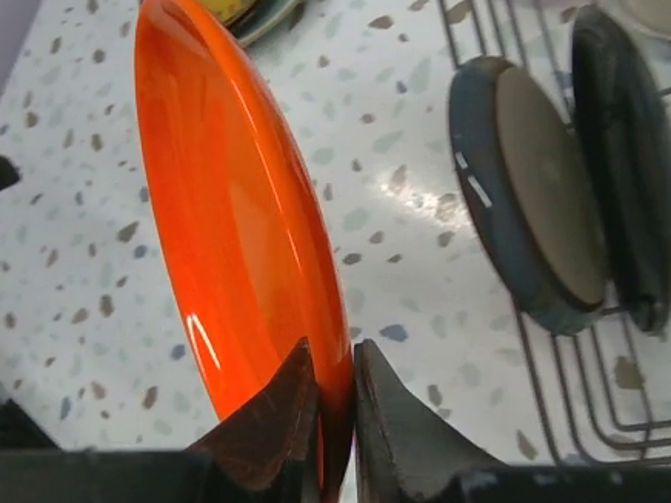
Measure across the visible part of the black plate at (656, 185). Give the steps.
True span ≈ 12.8 cm
Edges: (595, 8), (669, 315)
Span in the image = √((669 − 595)² + (315 − 8)²) = 316 px
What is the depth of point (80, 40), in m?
0.609
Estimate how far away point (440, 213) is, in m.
0.396
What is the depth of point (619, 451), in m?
0.325
